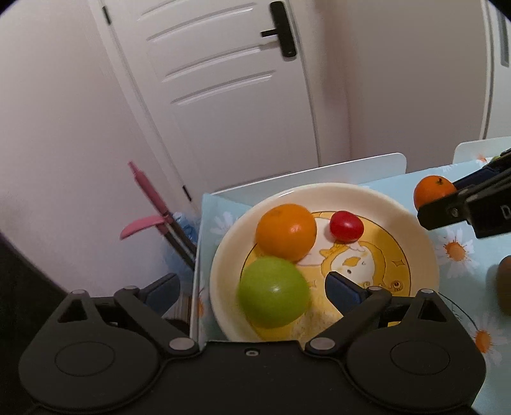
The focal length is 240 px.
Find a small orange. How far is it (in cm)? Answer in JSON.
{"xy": [286, 231], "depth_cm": 20.5}
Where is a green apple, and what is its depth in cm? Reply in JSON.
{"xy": [274, 296], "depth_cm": 15.9}
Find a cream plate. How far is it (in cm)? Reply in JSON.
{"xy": [392, 255], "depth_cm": 19.9}
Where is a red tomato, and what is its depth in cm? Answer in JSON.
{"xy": [347, 226], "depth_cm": 21.5}
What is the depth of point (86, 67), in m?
0.60
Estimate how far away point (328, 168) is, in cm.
27.1
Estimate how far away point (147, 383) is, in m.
0.04
